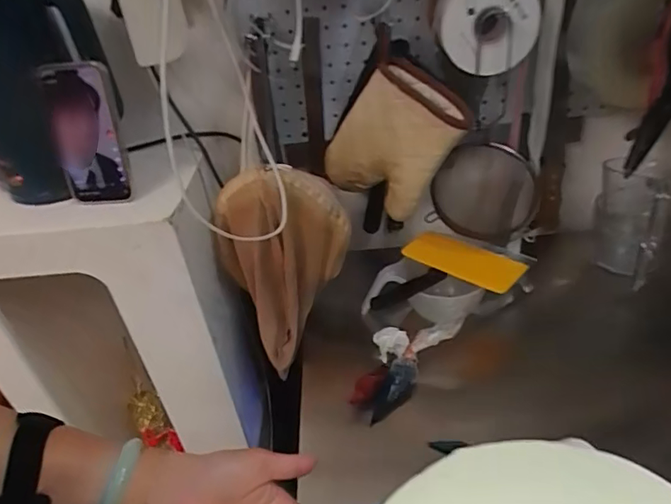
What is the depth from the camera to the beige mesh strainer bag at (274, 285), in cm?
71.6
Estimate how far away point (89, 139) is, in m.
0.60
